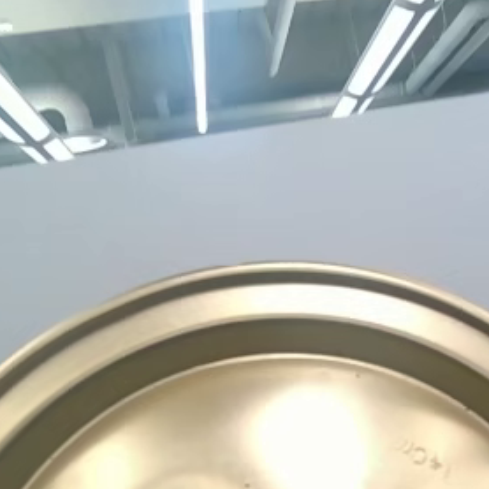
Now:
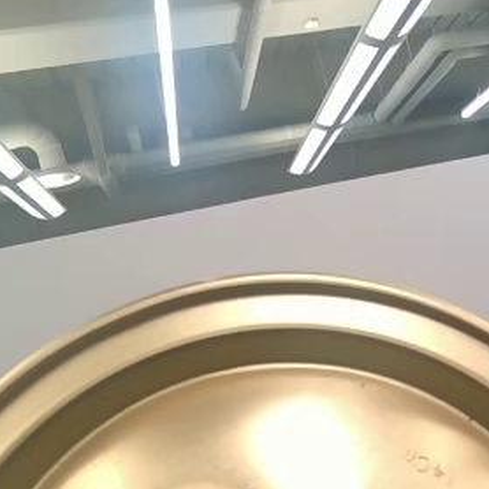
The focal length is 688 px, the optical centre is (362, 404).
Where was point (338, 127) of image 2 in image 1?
[369, 96]
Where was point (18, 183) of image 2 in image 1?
[44, 145]
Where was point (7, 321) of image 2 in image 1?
[32, 242]
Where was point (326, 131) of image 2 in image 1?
[356, 99]
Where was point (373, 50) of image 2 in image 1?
[409, 14]
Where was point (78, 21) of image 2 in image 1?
out of view
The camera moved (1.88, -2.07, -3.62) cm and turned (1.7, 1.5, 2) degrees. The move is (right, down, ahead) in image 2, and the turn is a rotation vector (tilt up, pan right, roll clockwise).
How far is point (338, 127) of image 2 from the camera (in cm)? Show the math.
In image 1: (369, 96)
Lens distortion: small
With the camera's turn undone = (369, 96) rotated by (-1.7, -1.5, -2) degrees = (341, 120)
Parallax in y = 120 - 127 = -7 px, too small to triangulate
Depth ≈ 379.8 cm
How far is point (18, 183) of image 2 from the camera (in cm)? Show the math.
In image 1: (44, 145)
Lens distortion: small
With the camera's turn undone = (44, 145) rotated by (-1.7, -1.5, -2) degrees = (17, 176)
Parallax in y = 176 - 183 = -7 px, too small to triangulate
Depth ≈ 347.6 cm
